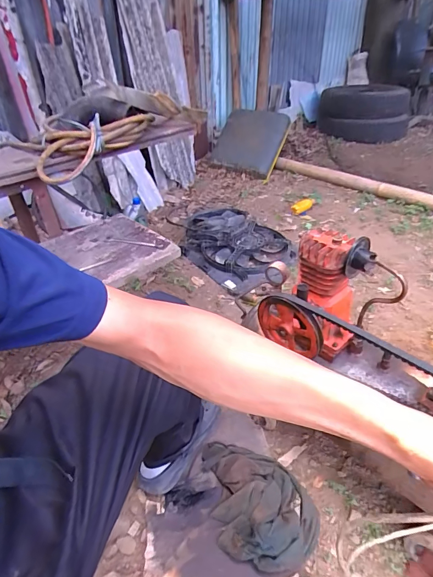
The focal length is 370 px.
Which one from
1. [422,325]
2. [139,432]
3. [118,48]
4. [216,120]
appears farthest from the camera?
[216,120]

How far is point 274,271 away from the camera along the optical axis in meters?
0.859

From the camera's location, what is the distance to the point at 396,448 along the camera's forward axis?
249 millimetres

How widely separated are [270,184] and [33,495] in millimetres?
2252

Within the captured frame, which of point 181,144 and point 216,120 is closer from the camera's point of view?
point 181,144

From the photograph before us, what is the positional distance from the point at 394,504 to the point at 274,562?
310 mm

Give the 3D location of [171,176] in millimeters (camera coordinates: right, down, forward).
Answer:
(-275, -681, 2216)

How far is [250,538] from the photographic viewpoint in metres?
0.725

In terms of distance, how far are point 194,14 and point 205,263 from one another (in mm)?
1264

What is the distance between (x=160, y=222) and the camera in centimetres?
196.9

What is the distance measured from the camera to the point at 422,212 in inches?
76.27

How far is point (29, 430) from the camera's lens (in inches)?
18.24

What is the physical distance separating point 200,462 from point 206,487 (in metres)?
0.062

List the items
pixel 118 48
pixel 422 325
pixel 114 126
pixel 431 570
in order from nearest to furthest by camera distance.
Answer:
pixel 431 570, pixel 114 126, pixel 422 325, pixel 118 48

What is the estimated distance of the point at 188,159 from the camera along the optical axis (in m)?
2.243

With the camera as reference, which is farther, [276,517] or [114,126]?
[114,126]

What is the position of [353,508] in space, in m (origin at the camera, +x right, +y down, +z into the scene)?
(0.304, 0.486, 0.810)

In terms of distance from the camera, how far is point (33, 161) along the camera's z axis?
0.890m

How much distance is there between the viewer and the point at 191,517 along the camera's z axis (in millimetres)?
807

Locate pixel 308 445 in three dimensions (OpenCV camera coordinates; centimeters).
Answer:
(23.6, 40.4, 93.9)

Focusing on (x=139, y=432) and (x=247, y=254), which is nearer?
(x=139, y=432)

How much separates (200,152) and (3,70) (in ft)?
4.795

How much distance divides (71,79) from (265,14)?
3.694 ft
